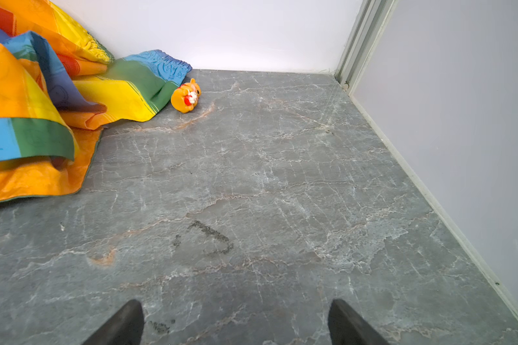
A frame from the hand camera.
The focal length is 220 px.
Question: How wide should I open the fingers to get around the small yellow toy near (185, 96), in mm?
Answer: 42 mm

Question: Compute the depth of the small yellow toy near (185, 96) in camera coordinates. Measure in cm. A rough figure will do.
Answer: 27 cm

